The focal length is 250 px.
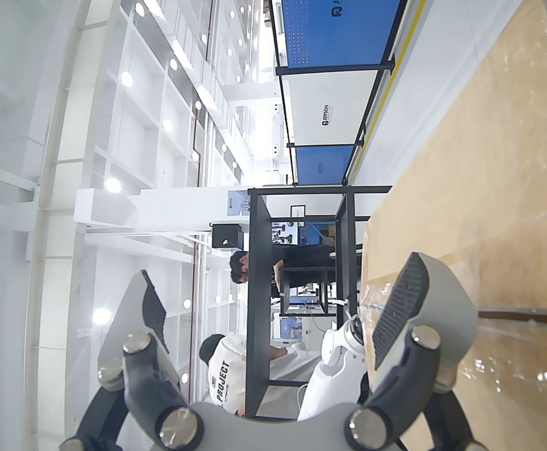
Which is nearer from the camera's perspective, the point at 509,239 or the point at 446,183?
the point at 509,239

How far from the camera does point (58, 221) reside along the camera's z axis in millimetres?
3170

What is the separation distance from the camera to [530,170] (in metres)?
0.088

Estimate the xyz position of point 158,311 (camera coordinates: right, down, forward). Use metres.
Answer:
(-0.045, 0.035, 0.098)

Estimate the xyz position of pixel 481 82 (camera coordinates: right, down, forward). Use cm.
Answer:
(10.1, -7.0, 11.7)

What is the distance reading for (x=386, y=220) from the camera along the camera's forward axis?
27.7 centimetres

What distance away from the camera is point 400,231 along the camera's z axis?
23.0cm

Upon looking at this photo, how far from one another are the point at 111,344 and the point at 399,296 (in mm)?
100

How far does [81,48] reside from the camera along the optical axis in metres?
3.510

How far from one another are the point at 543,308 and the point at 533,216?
0.113 feet

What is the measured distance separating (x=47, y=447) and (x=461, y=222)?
14.776ft

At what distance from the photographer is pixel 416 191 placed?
201mm

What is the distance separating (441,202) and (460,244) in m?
0.034

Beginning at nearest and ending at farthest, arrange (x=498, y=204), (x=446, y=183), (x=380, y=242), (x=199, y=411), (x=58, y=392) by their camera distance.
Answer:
1. (x=199, y=411)
2. (x=498, y=204)
3. (x=446, y=183)
4. (x=380, y=242)
5. (x=58, y=392)

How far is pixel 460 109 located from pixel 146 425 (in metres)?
0.193

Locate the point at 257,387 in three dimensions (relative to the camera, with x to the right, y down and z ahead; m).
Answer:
(-0.057, 0.537, 0.789)

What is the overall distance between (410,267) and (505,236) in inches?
2.04

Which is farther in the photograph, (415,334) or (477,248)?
(477,248)

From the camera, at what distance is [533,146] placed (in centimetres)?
8.6

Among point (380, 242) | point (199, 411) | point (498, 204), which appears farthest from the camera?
point (380, 242)

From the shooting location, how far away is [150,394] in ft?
0.205

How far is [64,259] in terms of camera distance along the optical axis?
3.079 meters
